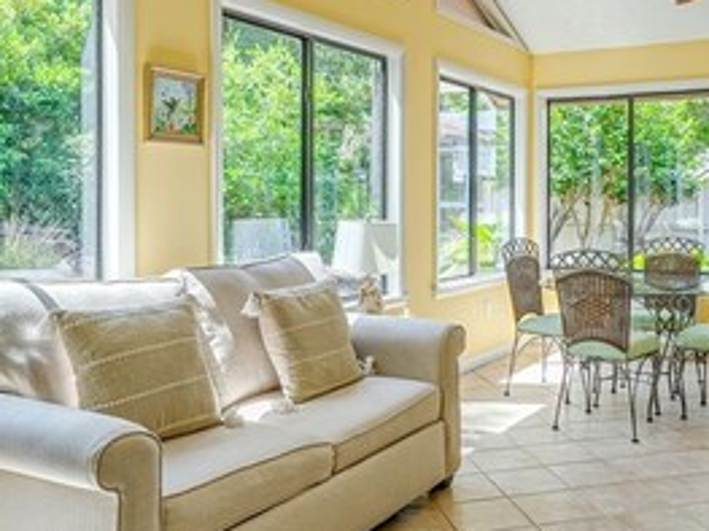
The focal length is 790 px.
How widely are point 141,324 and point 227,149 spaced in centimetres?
144

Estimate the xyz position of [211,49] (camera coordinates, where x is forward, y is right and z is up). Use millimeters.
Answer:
(3738, -636, 1005)

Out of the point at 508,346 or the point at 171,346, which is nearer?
the point at 171,346

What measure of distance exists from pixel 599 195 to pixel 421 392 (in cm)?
402

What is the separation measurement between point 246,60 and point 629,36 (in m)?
3.55

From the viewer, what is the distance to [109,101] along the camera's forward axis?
134 inches

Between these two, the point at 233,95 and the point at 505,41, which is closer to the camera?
the point at 233,95

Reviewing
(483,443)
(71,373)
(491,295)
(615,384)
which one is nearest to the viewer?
(71,373)

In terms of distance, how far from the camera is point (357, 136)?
195 inches

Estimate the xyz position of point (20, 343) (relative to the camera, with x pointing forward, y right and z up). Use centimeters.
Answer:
(266, -101, -23)

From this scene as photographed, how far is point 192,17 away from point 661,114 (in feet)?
14.0

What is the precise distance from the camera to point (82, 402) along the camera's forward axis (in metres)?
2.56

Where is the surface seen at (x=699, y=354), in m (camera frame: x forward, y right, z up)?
(4.70, 2.16, -0.56)

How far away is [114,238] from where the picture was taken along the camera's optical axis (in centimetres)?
344

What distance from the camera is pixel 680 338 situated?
4.51 meters

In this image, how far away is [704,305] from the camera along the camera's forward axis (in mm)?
6105

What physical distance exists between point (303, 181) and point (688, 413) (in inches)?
106

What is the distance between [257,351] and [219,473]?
3.02 ft

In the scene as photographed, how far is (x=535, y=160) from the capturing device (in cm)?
687

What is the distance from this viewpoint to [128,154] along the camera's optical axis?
11.2 ft

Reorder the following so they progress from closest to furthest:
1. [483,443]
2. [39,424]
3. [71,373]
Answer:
[39,424]
[71,373]
[483,443]

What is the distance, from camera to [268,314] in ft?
10.6

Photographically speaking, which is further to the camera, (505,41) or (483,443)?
(505,41)
